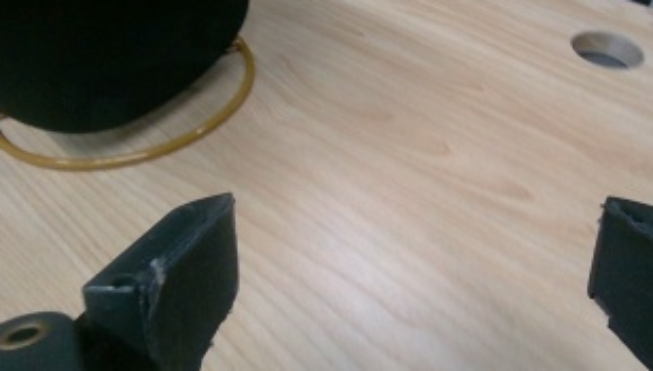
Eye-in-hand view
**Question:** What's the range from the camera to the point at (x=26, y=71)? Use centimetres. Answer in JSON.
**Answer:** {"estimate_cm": 21.6}

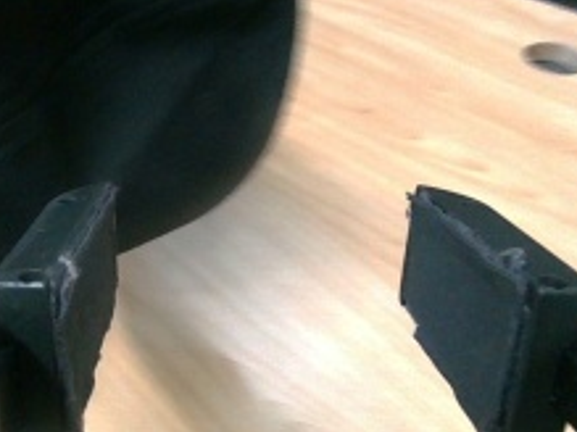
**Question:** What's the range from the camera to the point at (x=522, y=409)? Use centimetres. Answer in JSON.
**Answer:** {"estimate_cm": 8.0}

